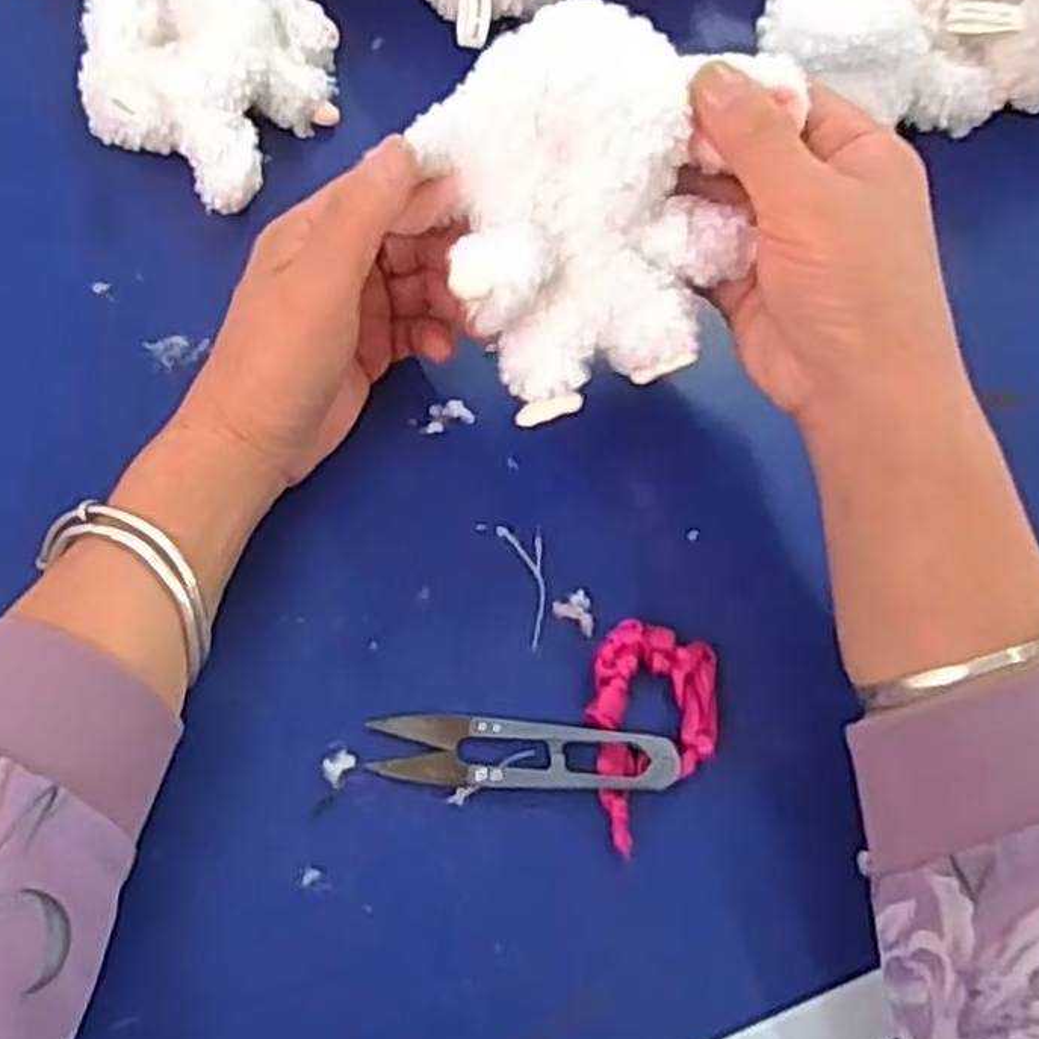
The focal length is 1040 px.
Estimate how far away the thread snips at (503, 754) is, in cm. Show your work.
Edges: (364, 764), (681, 764)
Actual span ≈ 10.8 cm
Span in the image = 681 - 364 = 317 px
Distance from the camera = focal length * actual span / span in the image = 1040 * 10.8 / 317 = 35.4 cm
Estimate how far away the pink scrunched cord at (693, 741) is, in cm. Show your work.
Edges: (628, 619), (628, 857)
Actual span ≈ 8.2 cm
Span in the image = 857 - 619 = 238 px
Distance from the camera = focal length * actual span / span in the image = 1040 * 8.2 / 238 = 35.8 cm
